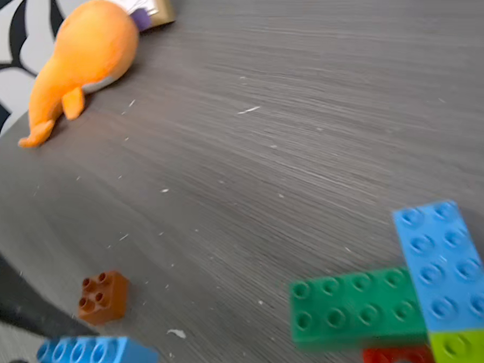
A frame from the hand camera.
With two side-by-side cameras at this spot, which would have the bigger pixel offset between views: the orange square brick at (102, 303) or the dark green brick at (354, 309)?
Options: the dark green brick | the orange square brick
the dark green brick
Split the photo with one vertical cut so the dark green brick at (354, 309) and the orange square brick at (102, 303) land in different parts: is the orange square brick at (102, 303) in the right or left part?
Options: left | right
left
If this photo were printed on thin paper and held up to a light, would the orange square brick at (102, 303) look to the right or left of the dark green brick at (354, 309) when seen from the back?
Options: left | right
right
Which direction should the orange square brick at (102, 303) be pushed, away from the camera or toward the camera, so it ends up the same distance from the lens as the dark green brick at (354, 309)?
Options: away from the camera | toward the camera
toward the camera
